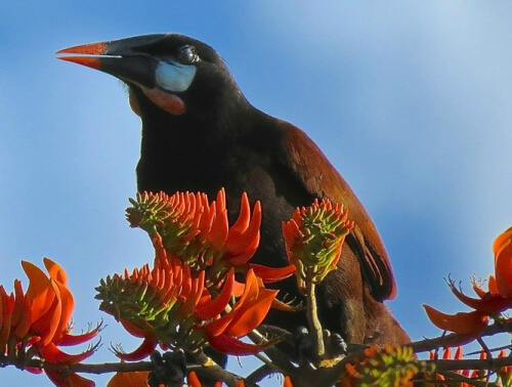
> Is the surface at (492,308) farther from the camera than the bird located at (245,163), or is it the other way around?
the bird located at (245,163)
> Depth to the surface at (511,239), please. A rough figure will do.
around 46 cm
> The surface at (200,91) vs the surface at (231,318), which is nearer the lens?
the surface at (231,318)
> In the actual world, the surface at (492,308) is how far from the bird located at (245,163)? A rough figure will do.
around 30 cm
